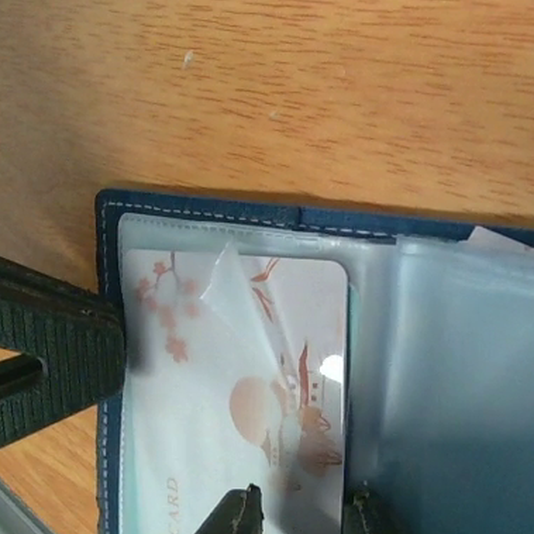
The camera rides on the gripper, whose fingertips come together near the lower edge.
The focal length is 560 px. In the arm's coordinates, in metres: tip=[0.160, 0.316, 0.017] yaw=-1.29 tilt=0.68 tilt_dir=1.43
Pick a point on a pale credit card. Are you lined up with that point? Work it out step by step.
Pale credit card: at (254, 398)
Going straight down, the gripper lands at: (311, 512)
Error right in the image: about -0.013 m
Error up in the image: about 0.019 m
Image right, in the arm's axes = (cos(yaw), sin(yaw)) = (cos(-1.29), sin(-1.29)) = (0.277, -0.961)
Image up, in the arm's axes = (-sin(yaw), cos(yaw)) = (0.961, 0.277)
Move = error right * image right + error up * image up = -0.013 * (0.277, -0.961) + 0.019 * (0.961, 0.277) = (0.015, 0.018) m
New position = tip + move = (0.160, 0.316) + (0.015, 0.018) = (0.175, 0.334) m
Length of the move = sqrt(0.015^2 + 0.018^2) = 0.023 m
Lined up (within 0.02 m)? 0.023 >= 0.02, so no
